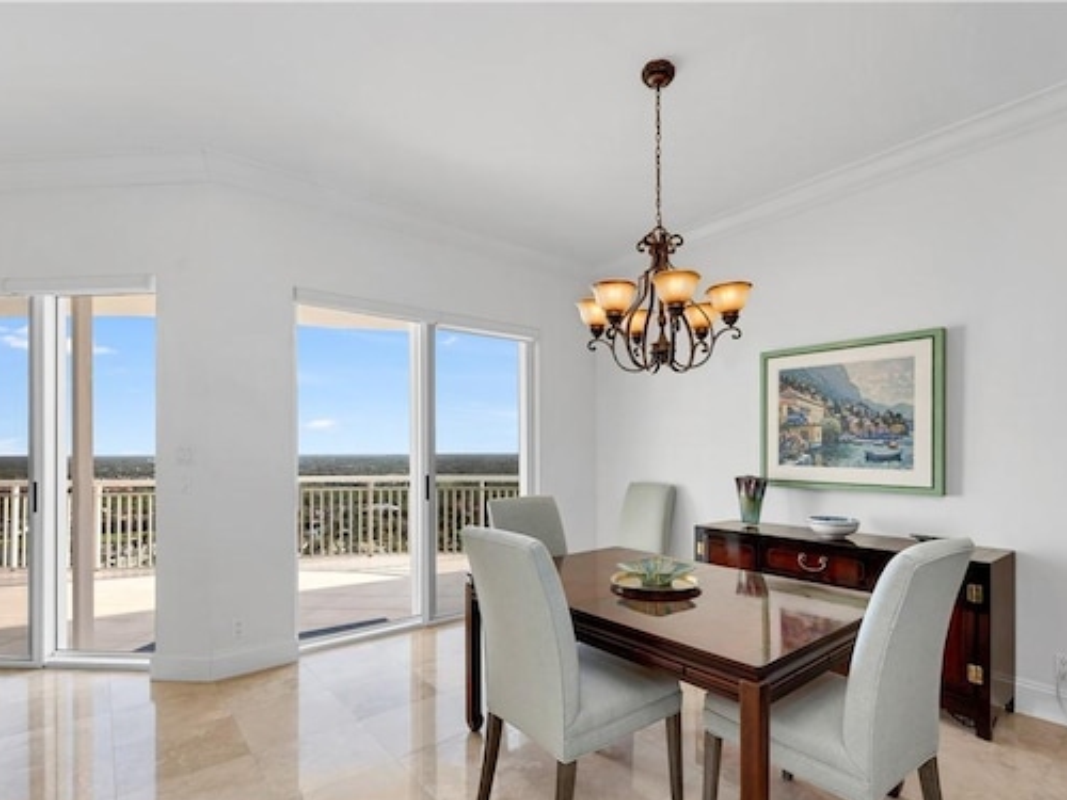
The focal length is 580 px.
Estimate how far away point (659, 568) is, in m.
2.354
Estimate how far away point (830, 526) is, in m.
3.082
